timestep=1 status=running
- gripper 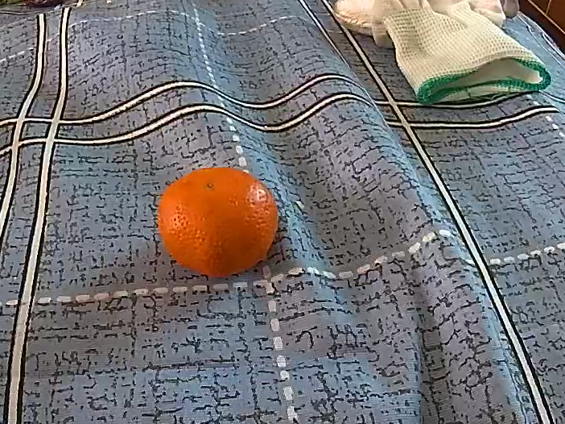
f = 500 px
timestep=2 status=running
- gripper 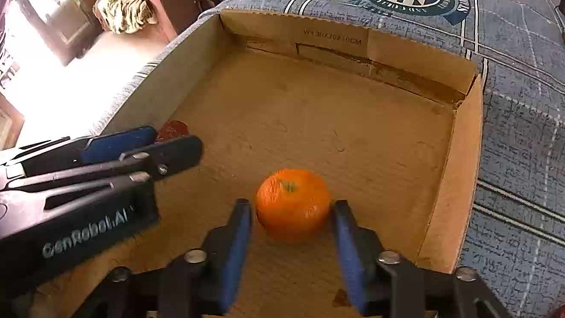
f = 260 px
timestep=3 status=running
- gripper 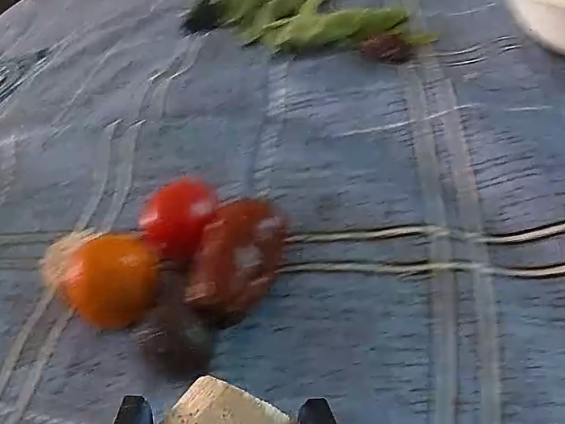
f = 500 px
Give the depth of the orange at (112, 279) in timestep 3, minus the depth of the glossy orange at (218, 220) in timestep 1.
3.7 cm

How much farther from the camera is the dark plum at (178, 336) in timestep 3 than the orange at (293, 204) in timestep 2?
4.4 cm

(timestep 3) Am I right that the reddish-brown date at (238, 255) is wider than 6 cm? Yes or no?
no

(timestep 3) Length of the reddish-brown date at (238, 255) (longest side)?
~4.5 cm

